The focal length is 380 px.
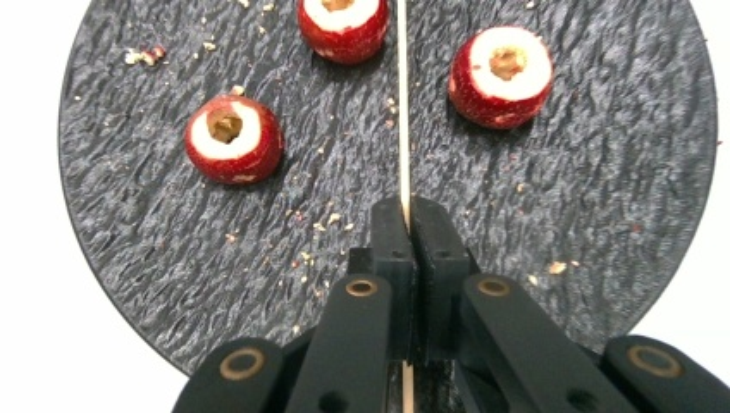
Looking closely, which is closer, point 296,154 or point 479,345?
point 479,345

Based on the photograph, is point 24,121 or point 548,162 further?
point 24,121

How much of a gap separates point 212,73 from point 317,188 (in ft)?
0.192

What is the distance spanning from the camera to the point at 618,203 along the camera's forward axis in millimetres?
113

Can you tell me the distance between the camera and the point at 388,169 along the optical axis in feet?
0.419

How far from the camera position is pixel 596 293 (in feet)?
0.347

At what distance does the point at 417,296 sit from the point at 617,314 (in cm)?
6.1

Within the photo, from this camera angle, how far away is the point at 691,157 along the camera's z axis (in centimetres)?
11.0

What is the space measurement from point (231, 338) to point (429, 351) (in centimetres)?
6.1

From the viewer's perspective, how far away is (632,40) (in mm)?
122

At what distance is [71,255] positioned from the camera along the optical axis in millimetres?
137

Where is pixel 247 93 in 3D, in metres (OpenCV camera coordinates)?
(-0.043, -0.041, 0.135)

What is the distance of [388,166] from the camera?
128 millimetres

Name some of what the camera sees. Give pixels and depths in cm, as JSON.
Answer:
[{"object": "skewer", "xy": [403, 104], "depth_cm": 13.2}, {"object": "plate", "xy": [558, 191], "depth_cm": 11.9}]

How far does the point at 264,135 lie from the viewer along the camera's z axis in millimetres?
114

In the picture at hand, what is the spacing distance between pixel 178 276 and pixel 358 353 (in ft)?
0.269

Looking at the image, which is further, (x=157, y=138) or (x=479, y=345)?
(x=157, y=138)

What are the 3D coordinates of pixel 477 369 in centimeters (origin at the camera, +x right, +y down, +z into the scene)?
(2.1, 3.0, 6.9)
